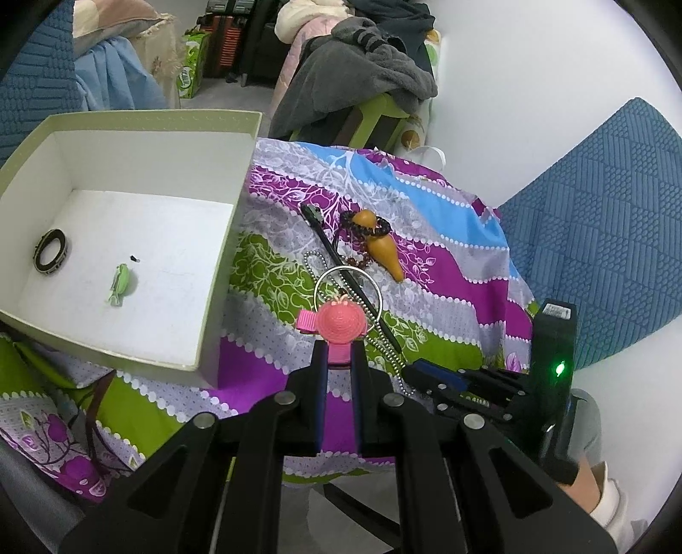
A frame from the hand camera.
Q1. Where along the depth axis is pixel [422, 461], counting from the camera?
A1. 5 centimetres

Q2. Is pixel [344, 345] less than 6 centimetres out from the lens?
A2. nope

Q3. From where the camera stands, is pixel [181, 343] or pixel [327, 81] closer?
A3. pixel [181, 343]

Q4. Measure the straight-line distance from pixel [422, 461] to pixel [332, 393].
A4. 14 centimetres

